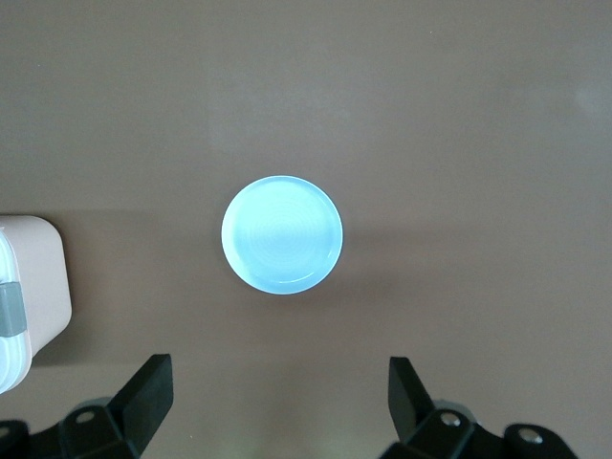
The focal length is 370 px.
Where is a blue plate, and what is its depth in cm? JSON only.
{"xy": [282, 234], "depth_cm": 58.1}
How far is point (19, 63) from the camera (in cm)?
53.8
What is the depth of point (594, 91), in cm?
54.7
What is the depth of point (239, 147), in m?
0.560
